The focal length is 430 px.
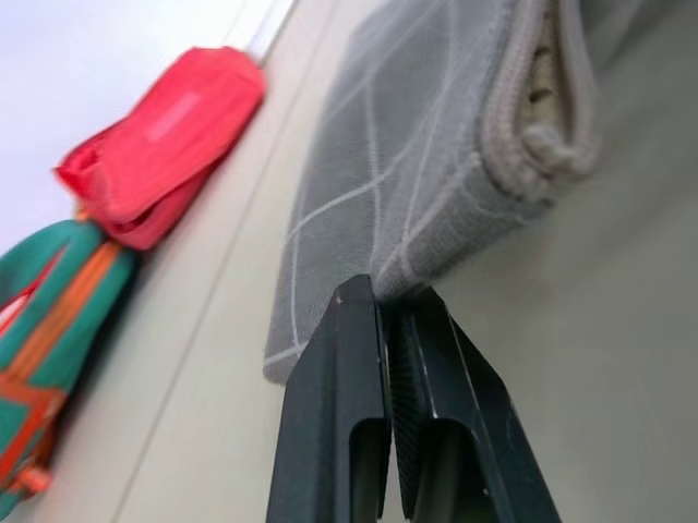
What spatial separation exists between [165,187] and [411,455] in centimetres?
33.2

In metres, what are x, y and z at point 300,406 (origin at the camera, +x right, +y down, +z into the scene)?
(-0.007, 0.021, 0.062)

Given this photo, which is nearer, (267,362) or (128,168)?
(267,362)

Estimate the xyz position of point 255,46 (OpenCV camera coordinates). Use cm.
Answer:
(-9.2, -21.6, 42.2)

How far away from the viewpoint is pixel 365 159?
0.446 ft

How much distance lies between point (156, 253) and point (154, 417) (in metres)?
0.16

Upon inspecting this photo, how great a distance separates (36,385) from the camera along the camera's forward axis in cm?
30.3

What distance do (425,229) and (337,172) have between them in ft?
0.26

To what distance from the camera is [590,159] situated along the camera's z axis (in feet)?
0.20

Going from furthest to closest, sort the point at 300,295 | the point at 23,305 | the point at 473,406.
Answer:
the point at 23,305 > the point at 300,295 > the point at 473,406

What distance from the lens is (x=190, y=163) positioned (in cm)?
34.3

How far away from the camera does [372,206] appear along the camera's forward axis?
124 mm

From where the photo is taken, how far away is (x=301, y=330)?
12.3cm

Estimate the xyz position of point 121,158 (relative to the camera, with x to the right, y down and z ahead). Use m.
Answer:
(-0.214, -0.099, 0.401)

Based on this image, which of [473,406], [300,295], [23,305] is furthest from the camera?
[23,305]

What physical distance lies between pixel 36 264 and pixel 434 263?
1.380 feet

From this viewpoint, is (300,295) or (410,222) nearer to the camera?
(410,222)

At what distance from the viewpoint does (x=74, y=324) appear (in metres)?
0.32

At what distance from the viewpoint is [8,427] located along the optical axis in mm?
290

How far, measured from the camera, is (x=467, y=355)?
6.6 cm

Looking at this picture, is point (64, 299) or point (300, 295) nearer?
point (300, 295)

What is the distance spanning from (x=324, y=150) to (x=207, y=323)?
0.16 m
